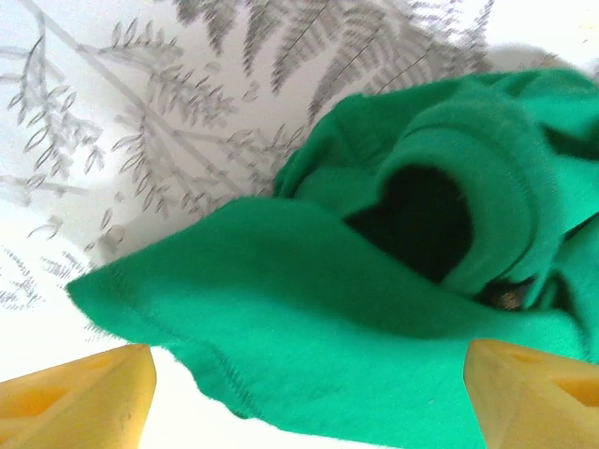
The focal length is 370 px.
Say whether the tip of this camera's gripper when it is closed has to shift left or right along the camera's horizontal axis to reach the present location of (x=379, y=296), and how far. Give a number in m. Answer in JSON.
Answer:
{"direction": "right", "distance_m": 0.020}

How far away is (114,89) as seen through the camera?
12.7cm

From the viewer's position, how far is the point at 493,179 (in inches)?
3.47

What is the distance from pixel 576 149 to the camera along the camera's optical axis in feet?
0.467

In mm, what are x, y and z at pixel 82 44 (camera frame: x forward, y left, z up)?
(123, 75, 62)

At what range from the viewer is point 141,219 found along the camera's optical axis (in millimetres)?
136

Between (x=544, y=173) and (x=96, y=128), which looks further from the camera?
(x=96, y=128)

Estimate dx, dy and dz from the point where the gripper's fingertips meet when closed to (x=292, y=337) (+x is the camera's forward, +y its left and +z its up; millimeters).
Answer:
(15, 5, 1)

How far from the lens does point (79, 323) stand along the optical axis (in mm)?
135

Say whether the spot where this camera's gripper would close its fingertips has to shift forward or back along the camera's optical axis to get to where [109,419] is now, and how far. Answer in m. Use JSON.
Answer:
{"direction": "back", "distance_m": 0.019}

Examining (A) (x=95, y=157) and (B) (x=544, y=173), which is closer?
(B) (x=544, y=173)

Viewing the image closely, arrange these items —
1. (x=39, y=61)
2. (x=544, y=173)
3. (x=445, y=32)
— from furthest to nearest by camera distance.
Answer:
(x=445, y=32)
(x=39, y=61)
(x=544, y=173)

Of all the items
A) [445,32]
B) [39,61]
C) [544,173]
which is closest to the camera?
[544,173]

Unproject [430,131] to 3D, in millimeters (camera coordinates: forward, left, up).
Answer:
(96, -34, 25)

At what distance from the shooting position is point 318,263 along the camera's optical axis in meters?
0.105

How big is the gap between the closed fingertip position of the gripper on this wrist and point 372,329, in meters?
0.021

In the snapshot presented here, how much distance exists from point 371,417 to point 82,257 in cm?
11.8

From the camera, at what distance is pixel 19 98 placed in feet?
0.393

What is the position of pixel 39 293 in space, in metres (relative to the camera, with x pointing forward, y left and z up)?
(0.130, 0.095, -0.025)

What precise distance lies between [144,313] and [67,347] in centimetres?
5.3

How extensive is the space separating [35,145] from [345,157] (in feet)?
0.351

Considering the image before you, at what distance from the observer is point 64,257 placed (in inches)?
5.14

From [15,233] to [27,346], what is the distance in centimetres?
4.2

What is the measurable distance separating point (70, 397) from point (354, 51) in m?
0.148

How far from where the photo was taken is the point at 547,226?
0.090m

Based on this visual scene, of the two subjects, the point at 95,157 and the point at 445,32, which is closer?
the point at 95,157

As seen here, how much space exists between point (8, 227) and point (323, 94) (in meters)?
0.125
